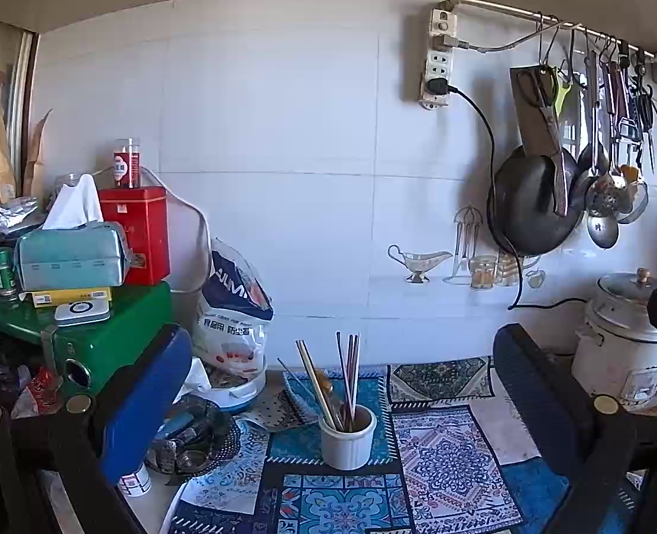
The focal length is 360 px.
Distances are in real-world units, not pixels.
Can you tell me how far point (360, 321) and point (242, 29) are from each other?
63.9 centimetres

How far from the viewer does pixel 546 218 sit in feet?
1.978

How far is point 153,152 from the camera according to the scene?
65.8 cm

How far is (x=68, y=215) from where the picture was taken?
19.82 inches

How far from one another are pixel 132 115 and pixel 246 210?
32.9 cm

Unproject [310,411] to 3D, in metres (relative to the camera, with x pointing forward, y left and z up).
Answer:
(0.658, 0.036, -0.278)

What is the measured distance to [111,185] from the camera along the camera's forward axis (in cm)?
64.9

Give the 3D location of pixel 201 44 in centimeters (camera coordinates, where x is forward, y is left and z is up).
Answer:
(59.4, 26.1, 43.4)

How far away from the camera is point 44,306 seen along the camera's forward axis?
48.0cm

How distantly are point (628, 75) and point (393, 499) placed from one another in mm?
938

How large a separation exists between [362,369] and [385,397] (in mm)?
80

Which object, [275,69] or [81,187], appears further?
[275,69]

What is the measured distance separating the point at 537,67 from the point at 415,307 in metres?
0.539

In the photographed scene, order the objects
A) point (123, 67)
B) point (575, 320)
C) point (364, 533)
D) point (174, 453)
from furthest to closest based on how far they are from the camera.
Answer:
point (575, 320) > point (123, 67) > point (174, 453) > point (364, 533)

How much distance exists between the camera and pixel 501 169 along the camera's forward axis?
0.600 m

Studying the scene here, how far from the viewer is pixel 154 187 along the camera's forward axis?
62.7 cm

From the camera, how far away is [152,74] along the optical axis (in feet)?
2.006

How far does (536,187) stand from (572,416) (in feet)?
2.071

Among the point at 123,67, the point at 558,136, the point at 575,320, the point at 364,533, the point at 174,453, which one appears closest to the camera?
the point at 364,533

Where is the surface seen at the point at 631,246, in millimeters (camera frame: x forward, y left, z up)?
(687, -768, 24)

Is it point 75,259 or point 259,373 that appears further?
point 259,373

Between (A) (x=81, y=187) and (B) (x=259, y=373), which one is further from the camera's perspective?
(B) (x=259, y=373)

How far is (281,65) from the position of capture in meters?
0.606
